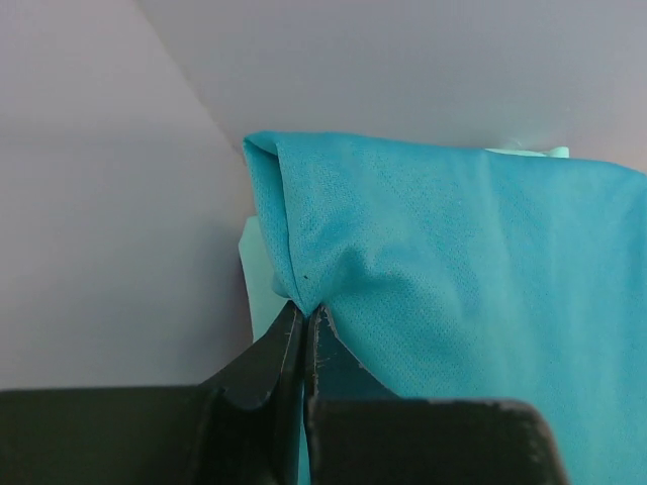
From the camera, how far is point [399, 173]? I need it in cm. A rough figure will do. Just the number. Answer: 17
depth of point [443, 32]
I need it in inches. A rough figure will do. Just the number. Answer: 7
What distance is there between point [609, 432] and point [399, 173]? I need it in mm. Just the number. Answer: 161
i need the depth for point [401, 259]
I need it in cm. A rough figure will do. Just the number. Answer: 16
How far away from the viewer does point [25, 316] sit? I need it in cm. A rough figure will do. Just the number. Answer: 14
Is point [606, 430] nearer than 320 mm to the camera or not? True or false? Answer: True
